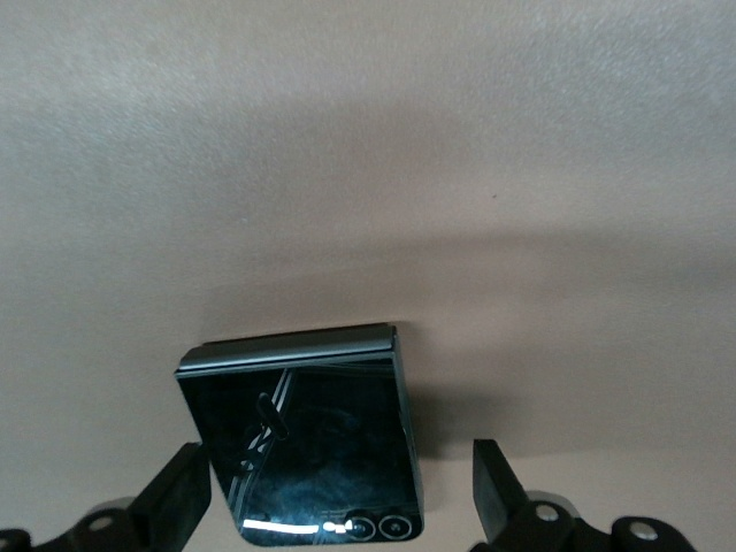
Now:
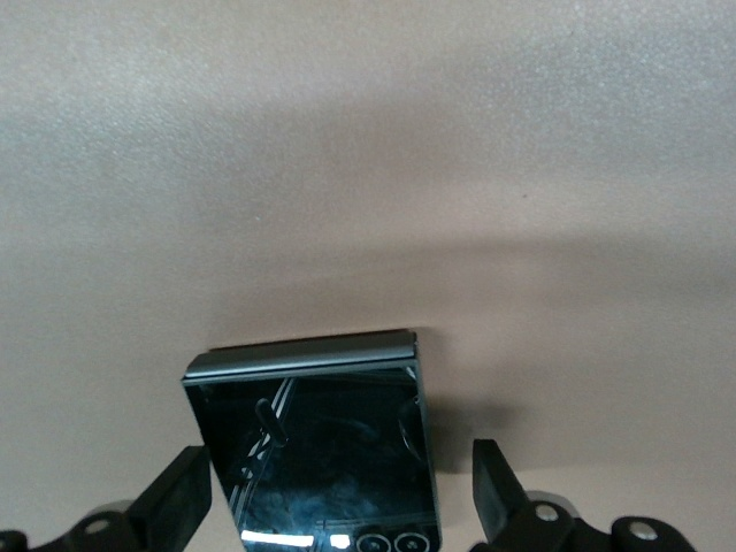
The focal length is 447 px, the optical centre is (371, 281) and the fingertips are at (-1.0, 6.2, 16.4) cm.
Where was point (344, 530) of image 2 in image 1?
[332, 514]
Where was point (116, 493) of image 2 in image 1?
[119, 481]
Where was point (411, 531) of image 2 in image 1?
[394, 514]
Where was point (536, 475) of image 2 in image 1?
[522, 463]
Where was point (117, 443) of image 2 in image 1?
[118, 433]
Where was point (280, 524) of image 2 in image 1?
[270, 509]
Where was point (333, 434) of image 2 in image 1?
[318, 423]
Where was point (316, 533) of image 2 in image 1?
[306, 516]
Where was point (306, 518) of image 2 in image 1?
[295, 502]
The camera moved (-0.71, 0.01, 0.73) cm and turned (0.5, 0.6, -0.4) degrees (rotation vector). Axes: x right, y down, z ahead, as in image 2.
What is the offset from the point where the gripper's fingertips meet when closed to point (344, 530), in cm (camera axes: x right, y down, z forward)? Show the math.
Same point in image 1: (332, 514)
Lens distortion: small
Corrected for the turn = (332, 514) rotated by (-0.5, -0.6, 0.4) degrees = (325, 519)
Parallax in x = 325 - 344 = -19 px
Pixels from centre = 325 - 371 = -46 px
Depth = (focal length * move right - pixels from centre * move ahead) / parallax = (447 * (-0.71) - (-46) * 0.73) / (-19) = (-317.37 - (-33.58)) / (-19) = -283.79 / (-19) = 14.9 cm
Right of the camera = (x - centre x) * depth / focal length = (344 - 371) * 14.9 / 447 = -0.9 cm
Down from the camera = (y - centre y) * depth / focal length = (530 - 281) * 14.9 / 447 = 8.3 cm
Offset = (right, down, depth) - fingertips = (-0.9, 8.3, 14.9) - (-1.0, 6.2, 16.4) = (0.1, 2.1, -1.5) cm
Between the fingers? no
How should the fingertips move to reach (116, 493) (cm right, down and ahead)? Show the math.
Same point in image 1: (119, 481)
Lens distortion: small
Corrected for the turn = (119, 481) rotated by (-0.5, -0.6, 0.4) degrees = (110, 485)
Parallax in y = 485 - 493 = -8 px, too small to triangulate
Depth ≈ 16.4 cm
Right of the camera ≈ -9.5 cm
Down from the camera ≈ 7.9 cm
Offset = (right, down, depth) - fingertips = (-9.5, 7.9, 16.4) - (-1.0, 6.2, 16.4) = (-8.5, 1.7, 0.0) cm
Between the fingers? no
